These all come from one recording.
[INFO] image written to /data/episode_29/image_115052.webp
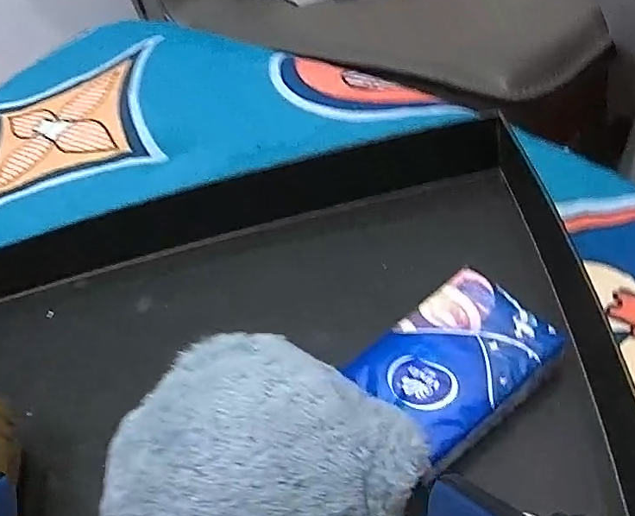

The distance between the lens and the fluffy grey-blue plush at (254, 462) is 15.9 centimeters.
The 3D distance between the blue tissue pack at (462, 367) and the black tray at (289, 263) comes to 10.7 centimeters.
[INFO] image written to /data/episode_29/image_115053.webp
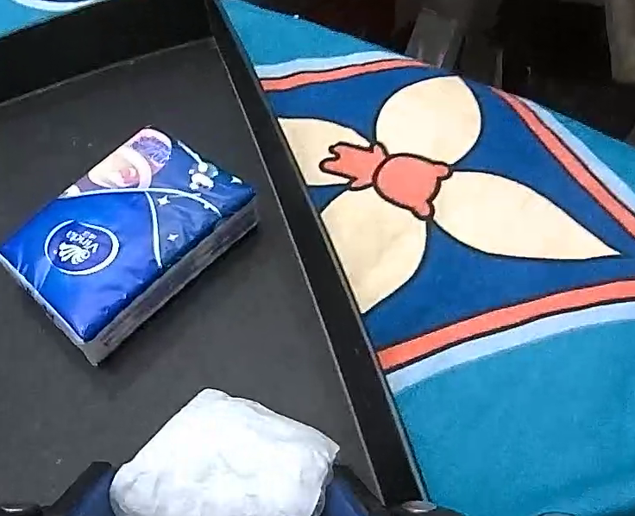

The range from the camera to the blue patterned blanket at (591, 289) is 19.4 centimeters.
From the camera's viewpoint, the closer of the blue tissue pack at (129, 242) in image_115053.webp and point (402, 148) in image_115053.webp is the blue tissue pack at (129, 242) in image_115053.webp.
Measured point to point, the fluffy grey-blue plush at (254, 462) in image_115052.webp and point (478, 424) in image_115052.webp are 8.3 centimeters apart.
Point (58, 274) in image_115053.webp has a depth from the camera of 17.6 centimeters.
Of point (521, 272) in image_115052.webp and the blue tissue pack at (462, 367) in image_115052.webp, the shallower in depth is the blue tissue pack at (462, 367) in image_115052.webp.
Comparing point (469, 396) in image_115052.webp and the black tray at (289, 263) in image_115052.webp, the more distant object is the black tray at (289, 263) in image_115052.webp.
